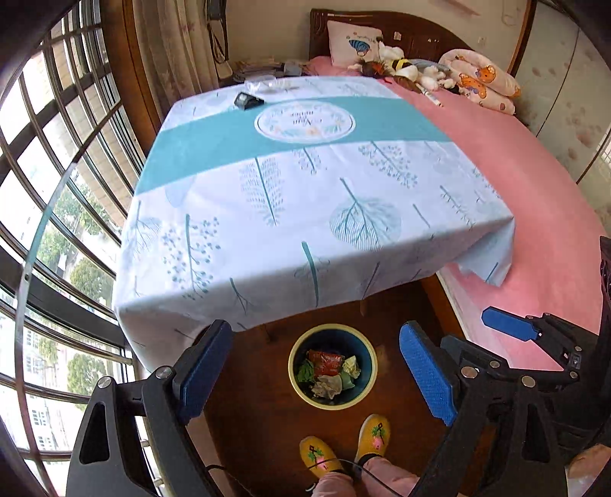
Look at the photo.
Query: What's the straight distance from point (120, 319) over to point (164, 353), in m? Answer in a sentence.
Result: The distance of point (120, 319) from point (164, 353) is about 0.10 metres.
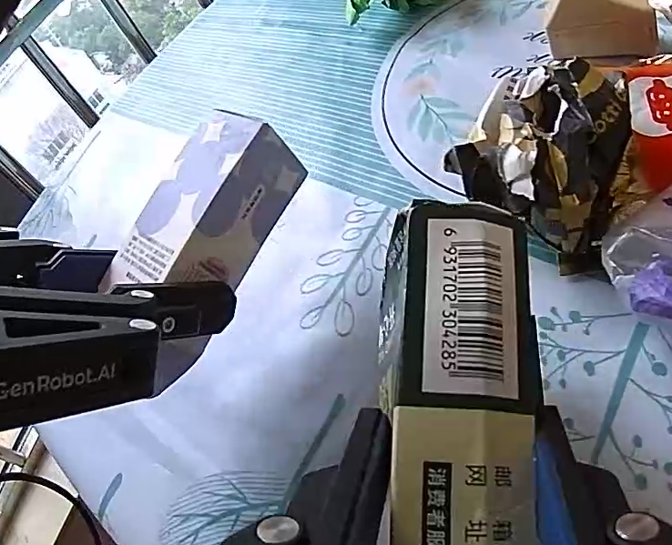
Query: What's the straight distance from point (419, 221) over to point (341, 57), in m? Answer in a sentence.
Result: The distance of point (419, 221) from point (341, 57) is about 0.25 metres.
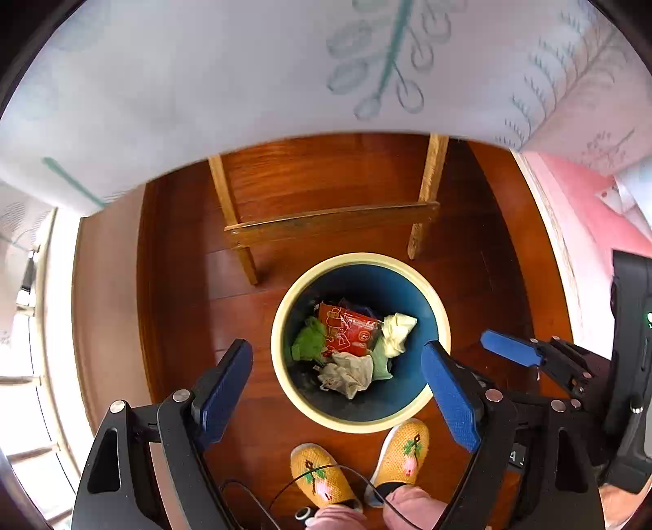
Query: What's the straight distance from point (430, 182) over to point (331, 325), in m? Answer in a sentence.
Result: The distance of point (430, 182) from point (331, 325) is about 0.32 metres.
